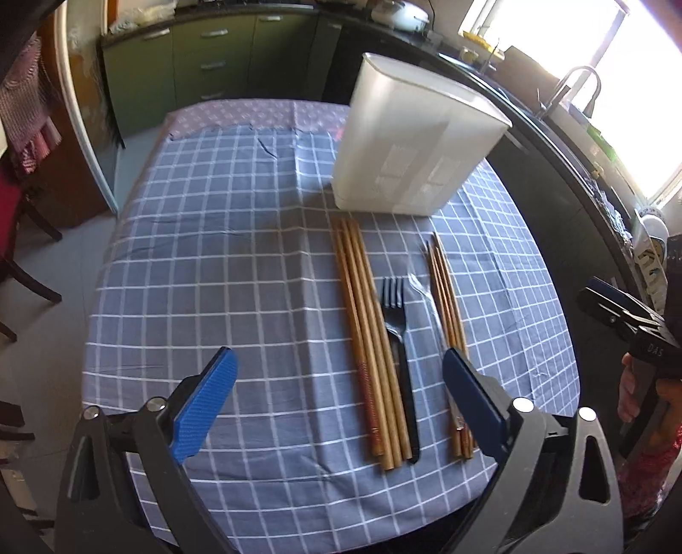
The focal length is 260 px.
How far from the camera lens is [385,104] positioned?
161mm

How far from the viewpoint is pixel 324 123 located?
0.357m

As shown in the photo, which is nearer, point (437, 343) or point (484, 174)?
point (437, 343)

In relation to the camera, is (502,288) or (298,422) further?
(502,288)

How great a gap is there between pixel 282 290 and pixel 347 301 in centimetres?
5.8

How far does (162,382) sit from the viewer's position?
0.161 meters

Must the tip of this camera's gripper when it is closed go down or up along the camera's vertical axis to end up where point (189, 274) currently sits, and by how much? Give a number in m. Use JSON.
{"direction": "up", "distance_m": 0.039}

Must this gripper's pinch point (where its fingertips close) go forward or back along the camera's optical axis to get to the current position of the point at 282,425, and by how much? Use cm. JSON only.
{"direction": "forward", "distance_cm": 4.2}

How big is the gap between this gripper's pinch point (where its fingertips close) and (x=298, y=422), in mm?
93

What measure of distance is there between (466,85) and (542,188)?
44.6cm

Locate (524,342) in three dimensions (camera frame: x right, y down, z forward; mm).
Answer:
(236, 80, 265)

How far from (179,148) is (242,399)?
315 mm

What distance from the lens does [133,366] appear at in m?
0.158

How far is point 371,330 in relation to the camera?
0.222 metres

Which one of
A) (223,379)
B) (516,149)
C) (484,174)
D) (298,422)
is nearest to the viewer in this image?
(223,379)

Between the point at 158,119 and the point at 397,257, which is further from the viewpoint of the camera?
the point at 158,119

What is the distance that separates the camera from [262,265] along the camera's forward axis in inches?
8.99

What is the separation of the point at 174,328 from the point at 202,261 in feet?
0.217

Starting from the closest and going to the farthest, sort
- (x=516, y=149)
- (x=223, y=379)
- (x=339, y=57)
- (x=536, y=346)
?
1. (x=223, y=379)
2. (x=536, y=346)
3. (x=516, y=149)
4. (x=339, y=57)

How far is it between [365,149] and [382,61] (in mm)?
89

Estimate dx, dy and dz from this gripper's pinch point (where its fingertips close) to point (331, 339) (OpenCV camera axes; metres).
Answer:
(-0.005, 0.015, 0.083)

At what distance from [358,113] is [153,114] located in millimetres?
1683

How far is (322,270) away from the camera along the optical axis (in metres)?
0.241

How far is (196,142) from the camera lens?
0.927 ft

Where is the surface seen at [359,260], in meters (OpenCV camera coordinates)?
(0.020, -0.018, 0.251)

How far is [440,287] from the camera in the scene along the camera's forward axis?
10.32 inches

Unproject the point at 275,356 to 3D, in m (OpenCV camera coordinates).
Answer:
(-0.050, 0.061, 0.196)
